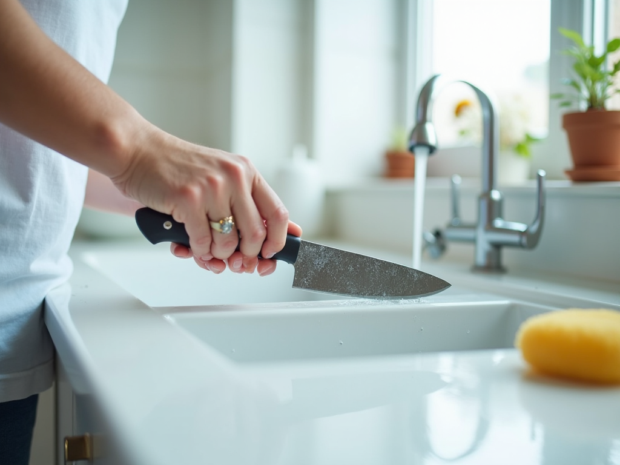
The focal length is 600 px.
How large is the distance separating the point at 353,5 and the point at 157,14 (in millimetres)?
682

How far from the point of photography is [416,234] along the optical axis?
100 centimetres

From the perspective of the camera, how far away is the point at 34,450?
97 cm

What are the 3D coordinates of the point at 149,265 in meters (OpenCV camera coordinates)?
(-0.34, 0.07, 1.26)

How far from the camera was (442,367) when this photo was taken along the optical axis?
0.47 metres

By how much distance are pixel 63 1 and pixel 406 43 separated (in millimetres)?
1414

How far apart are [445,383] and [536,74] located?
3.95 ft

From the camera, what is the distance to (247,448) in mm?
308

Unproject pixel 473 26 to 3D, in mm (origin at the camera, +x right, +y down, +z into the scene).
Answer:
(449, -568, 1652)

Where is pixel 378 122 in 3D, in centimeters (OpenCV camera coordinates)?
(22, -35, 193)

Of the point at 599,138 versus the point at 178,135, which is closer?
the point at 599,138

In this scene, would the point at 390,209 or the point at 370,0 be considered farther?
the point at 370,0

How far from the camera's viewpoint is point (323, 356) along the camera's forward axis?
2.25ft

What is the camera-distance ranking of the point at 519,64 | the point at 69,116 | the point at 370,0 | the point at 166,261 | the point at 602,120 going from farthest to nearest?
the point at 370,0
the point at 519,64
the point at 166,261
the point at 602,120
the point at 69,116

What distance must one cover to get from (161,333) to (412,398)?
25 cm

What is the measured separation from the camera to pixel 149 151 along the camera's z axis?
1.68ft

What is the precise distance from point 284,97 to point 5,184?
1.36 meters

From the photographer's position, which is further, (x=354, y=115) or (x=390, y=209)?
(x=354, y=115)

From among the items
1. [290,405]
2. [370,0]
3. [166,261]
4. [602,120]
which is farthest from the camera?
[370,0]

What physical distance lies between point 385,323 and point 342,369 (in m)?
0.24

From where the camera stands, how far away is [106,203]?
0.86m

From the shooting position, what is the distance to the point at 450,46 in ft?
5.75

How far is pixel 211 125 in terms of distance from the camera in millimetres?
2111
